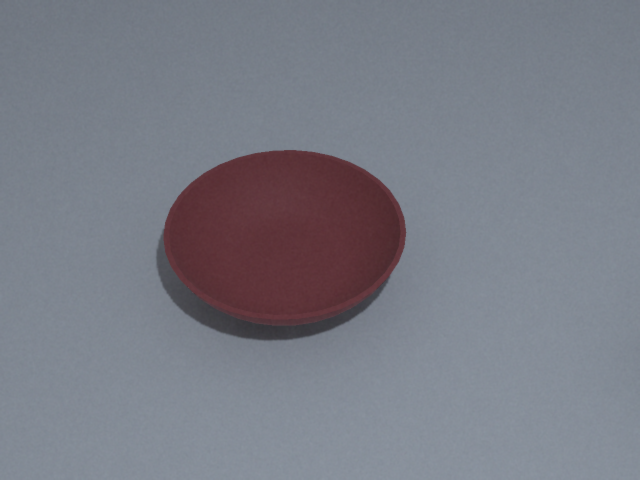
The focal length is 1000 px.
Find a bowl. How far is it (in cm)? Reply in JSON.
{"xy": [284, 236], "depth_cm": 56.2}
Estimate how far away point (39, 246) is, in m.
0.563
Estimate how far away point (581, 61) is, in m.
0.690
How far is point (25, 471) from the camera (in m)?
0.459
